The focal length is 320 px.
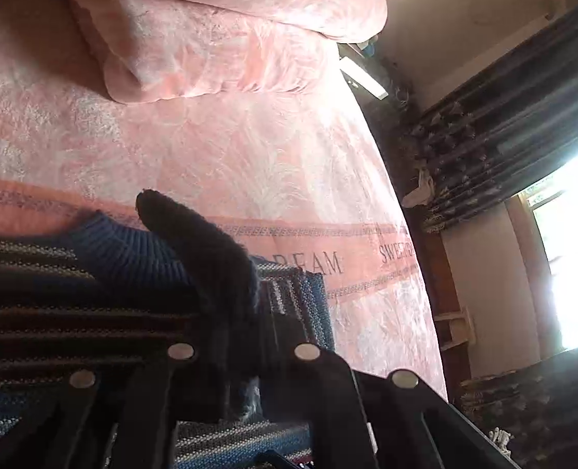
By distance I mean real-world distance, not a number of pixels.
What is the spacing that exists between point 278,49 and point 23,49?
38.9cm

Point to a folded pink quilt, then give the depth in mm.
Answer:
(221, 12), 332 mm

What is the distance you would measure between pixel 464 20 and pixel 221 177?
2.475m

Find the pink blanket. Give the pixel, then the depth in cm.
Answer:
[87, 125], 29.0 cm

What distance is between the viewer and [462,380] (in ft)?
6.252

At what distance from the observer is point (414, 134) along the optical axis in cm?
242.5

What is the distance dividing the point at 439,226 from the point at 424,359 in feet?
5.794

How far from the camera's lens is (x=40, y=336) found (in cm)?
19.3

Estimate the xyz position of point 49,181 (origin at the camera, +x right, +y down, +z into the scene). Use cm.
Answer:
(-23.5, -5.0, 24.1)

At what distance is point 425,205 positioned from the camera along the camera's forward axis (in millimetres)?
2279

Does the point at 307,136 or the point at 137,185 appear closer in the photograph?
the point at 137,185

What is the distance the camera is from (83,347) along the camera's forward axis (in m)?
0.217

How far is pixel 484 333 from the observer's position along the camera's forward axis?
1956 millimetres

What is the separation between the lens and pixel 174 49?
0.979 ft

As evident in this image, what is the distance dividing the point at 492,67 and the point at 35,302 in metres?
2.916

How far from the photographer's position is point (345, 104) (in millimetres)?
938

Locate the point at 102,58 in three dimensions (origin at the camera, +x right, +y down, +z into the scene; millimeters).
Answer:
(-227, -221, 296)

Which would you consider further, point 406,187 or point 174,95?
point 406,187

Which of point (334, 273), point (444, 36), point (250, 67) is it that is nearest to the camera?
point (250, 67)
